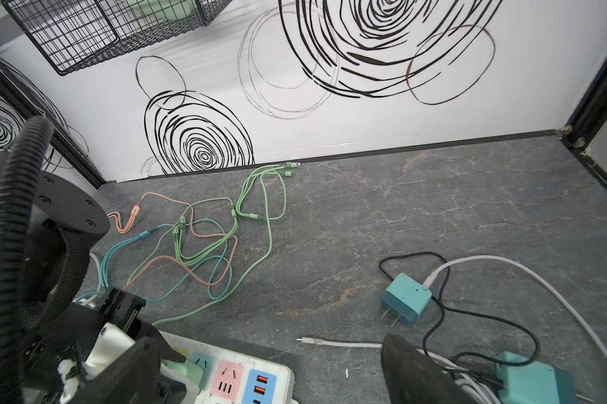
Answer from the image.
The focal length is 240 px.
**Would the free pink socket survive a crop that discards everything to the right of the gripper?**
yes

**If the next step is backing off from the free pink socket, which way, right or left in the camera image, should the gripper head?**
right

